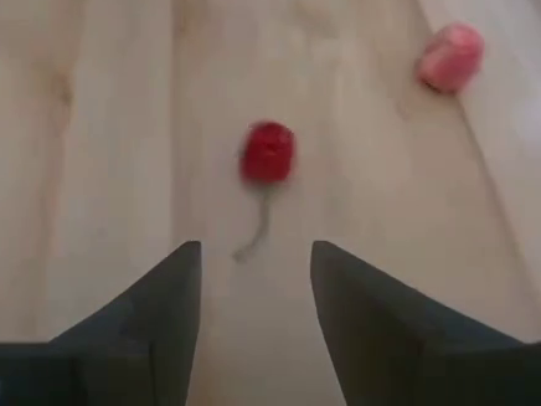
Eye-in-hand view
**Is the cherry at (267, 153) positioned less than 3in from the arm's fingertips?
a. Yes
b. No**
a.

